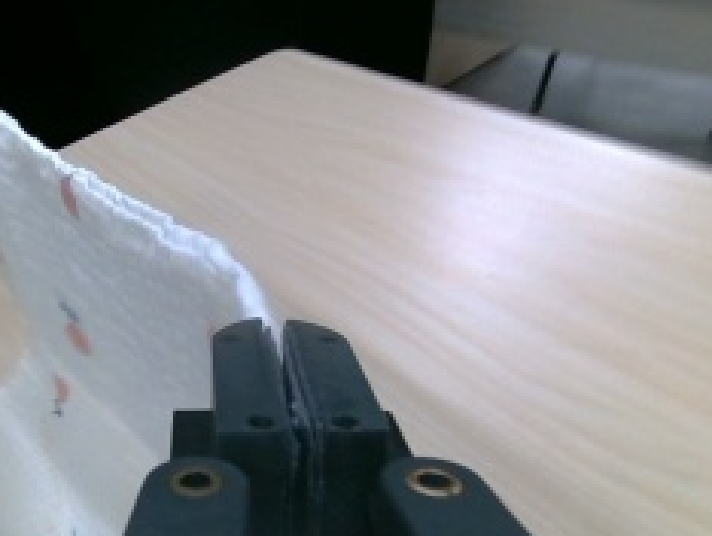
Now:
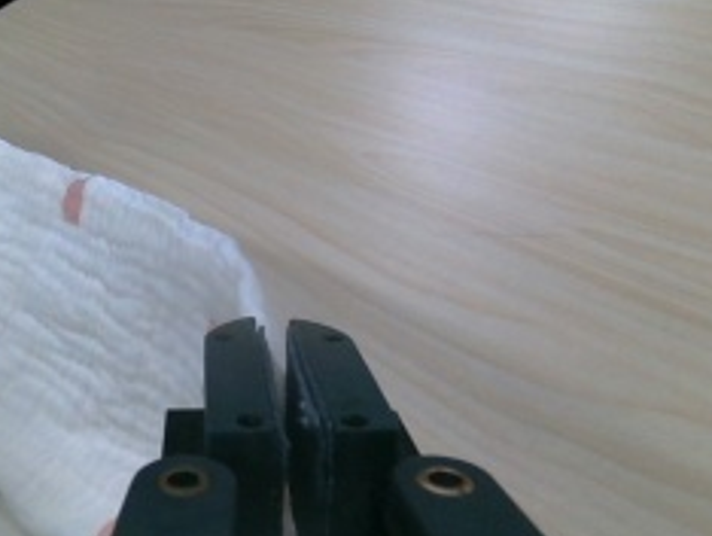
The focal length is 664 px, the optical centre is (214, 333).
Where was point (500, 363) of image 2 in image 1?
[602, 437]
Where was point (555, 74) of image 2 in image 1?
[637, 232]
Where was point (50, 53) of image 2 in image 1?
[211, 149]
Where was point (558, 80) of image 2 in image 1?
[640, 237]
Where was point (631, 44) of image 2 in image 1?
[695, 217]
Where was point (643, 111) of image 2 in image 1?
[705, 270]
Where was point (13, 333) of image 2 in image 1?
hidden
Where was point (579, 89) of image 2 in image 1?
[656, 246]
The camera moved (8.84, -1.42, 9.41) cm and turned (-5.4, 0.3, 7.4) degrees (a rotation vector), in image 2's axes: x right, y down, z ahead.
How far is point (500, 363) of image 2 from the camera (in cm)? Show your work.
Same point in image 1: (602, 437)
Lens distortion: small
With the camera's turn undone = (602, 437) rotated by (5.4, -0.3, -7.4) degrees = (601, 324)
Disparity in x = 601 - 500 = 101 px
Pixels from centre = 601 - 214 = 387 px
Depth = (focal length * move right - pixels from centre * move ahead) / disparity = (664 * 8.84 - 387 * 9.41) / 101 = (5869.76 - 3641.67) / 101 = 2228.09 / 101 = 22.1 cm
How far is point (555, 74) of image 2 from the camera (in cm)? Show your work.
Same point in image 1: (637, 232)
Lens distortion: small
With the camera's turn undone = (637, 232) rotated by (5.4, -0.3, -7.4) degrees = (621, 112)
Disparity in x = 621 - 555 = 66 px
Pixels from centre = 621 - 214 = 407 px
Depth = (focal length * move right - pixels from centre * move ahead) / disparity = (664 * 8.84 - 407 * 9.41) / 66 = (5869.76 - 3829.87) / 66 = 2039.89 / 66 = 30.9 cm
